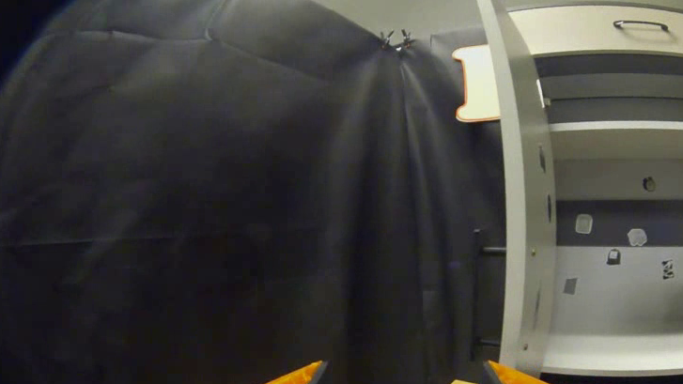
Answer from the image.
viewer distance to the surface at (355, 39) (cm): 78.1
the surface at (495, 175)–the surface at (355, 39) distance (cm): 59.4
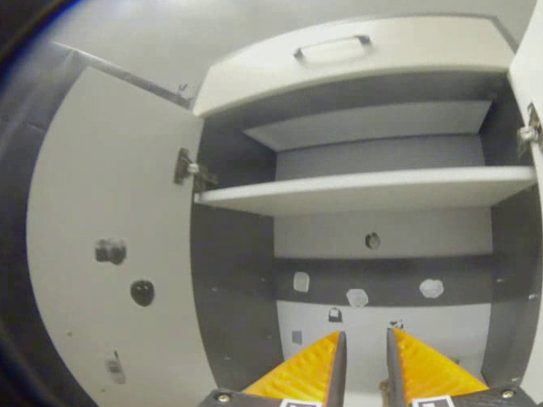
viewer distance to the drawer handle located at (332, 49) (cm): 30.3
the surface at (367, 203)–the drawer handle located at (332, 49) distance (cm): 27.8
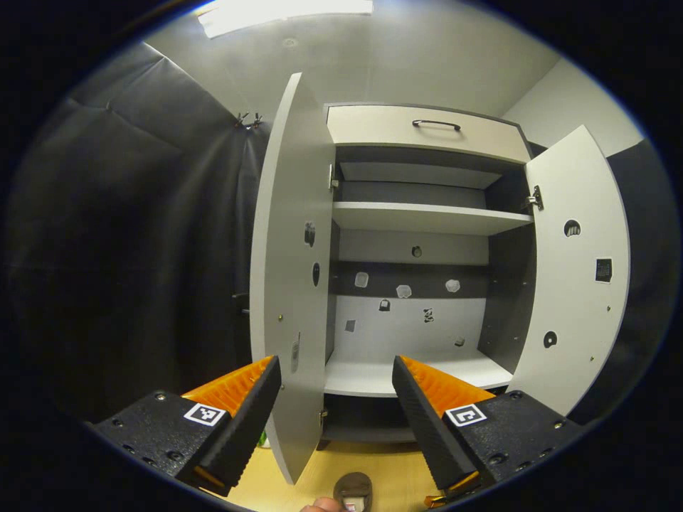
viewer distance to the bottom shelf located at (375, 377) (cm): 49.3
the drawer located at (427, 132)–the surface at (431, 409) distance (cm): 54.8
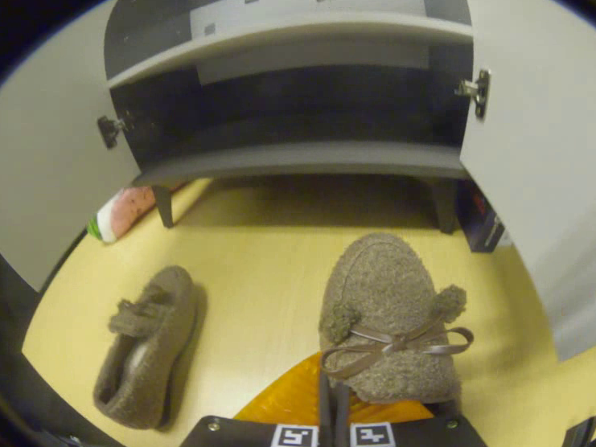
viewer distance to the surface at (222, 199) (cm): 52.9
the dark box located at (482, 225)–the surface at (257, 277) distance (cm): 33.6
